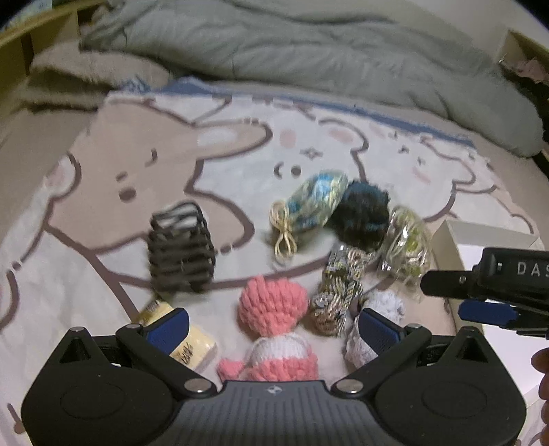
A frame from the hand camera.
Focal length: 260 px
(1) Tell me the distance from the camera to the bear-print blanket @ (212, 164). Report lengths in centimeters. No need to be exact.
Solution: around 37 cm
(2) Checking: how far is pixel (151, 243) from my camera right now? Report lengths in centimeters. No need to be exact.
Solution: around 23 cm
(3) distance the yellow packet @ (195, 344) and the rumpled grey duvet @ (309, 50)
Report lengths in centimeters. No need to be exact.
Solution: around 72 cm
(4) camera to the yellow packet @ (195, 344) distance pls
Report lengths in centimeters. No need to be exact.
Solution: around 19 cm
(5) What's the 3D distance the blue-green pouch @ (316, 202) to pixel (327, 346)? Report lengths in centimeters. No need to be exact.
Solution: around 14 cm
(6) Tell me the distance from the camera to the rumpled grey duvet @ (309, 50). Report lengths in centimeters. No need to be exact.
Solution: around 59 cm
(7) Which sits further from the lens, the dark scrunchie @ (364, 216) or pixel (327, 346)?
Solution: the dark scrunchie @ (364, 216)
